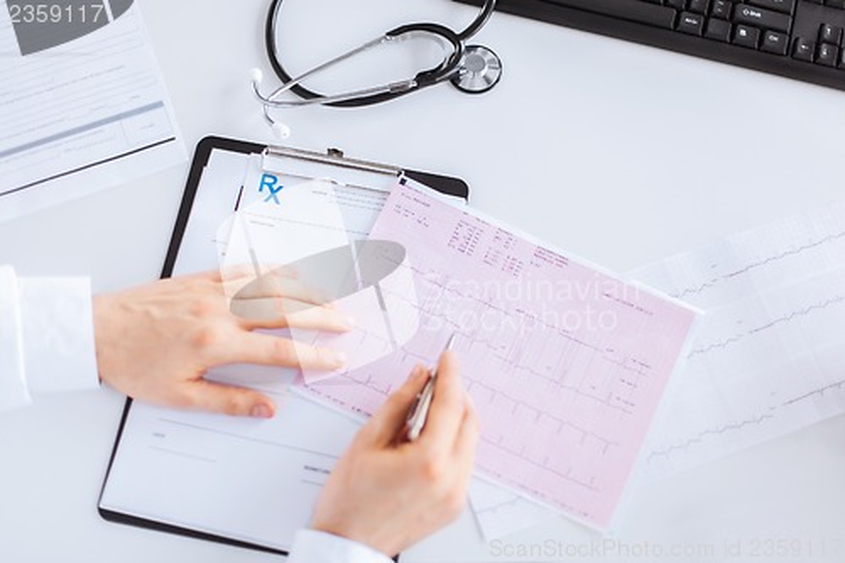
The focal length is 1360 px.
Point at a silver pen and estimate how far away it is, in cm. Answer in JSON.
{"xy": [423, 401], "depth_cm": 99.4}
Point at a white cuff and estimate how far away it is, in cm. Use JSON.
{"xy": [58, 333], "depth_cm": 107.2}
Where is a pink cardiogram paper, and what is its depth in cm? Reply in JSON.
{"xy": [528, 352], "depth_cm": 107.6}
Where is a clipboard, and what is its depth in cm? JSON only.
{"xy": [179, 245], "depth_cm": 111.6}
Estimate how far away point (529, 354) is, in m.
1.076
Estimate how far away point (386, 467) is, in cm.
97.9
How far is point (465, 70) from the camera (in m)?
1.150
